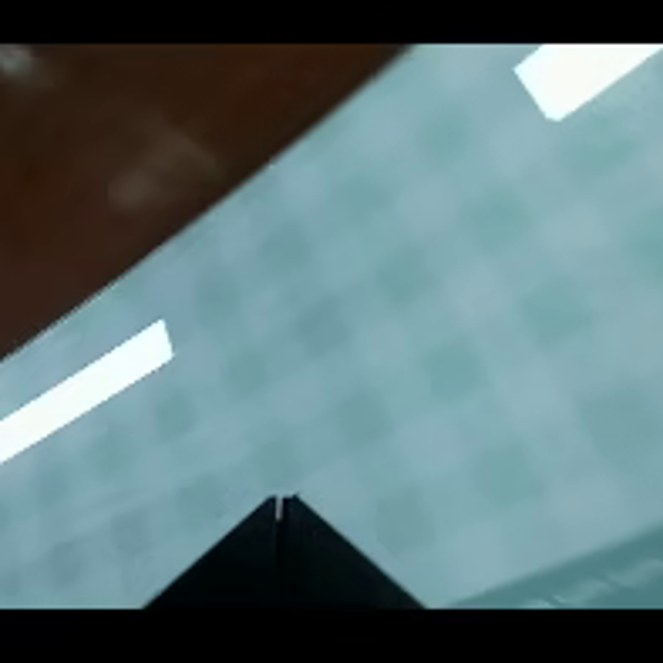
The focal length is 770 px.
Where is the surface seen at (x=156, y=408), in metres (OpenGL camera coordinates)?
(-0.149, -0.066, -0.647)

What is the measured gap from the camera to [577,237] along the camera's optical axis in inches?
20.61

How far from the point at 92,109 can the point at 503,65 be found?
0.31m

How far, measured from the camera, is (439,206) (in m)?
0.58

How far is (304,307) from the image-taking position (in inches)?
23.80

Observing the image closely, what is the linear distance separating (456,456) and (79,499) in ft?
1.13

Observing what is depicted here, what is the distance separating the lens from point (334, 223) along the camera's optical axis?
0.61m

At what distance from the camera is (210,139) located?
0.63 m

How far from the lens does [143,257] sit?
0.69 m

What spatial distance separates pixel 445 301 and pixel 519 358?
0.223ft

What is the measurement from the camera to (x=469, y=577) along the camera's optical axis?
49.2cm

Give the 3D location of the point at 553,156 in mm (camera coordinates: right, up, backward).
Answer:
(151, 119, -548)

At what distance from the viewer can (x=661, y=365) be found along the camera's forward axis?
0.48 meters

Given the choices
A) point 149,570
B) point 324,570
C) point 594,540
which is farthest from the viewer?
point 149,570

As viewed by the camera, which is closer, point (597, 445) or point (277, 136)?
point (597, 445)

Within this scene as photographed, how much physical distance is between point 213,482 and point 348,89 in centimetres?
33.7

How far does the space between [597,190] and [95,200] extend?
0.39m

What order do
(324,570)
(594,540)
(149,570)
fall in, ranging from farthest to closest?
(149,570), (594,540), (324,570)

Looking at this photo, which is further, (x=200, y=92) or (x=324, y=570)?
(x=200, y=92)

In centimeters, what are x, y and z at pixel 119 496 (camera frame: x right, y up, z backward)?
(-18.1, -14.1, -64.2)

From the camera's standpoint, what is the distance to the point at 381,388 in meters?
0.56

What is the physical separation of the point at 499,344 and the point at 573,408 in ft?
0.21

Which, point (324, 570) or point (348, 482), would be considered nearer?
point (324, 570)
